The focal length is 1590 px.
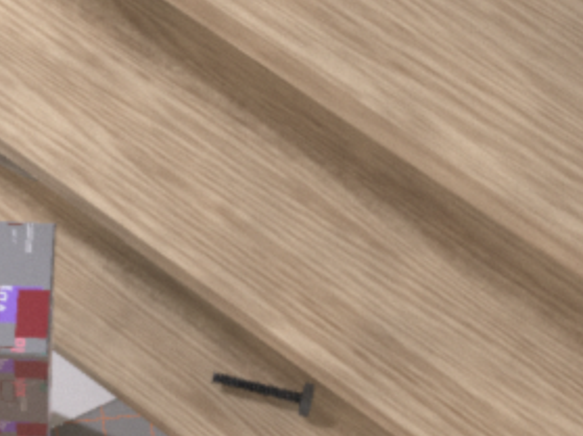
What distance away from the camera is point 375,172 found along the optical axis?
1.842ft

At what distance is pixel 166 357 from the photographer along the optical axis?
27.04 inches

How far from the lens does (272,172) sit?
0.56m

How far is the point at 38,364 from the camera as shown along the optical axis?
497 mm

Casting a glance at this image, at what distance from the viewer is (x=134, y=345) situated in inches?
27.05

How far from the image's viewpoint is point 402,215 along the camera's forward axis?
555 mm

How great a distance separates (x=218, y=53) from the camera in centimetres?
57.3

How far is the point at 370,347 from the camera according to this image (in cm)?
53.3
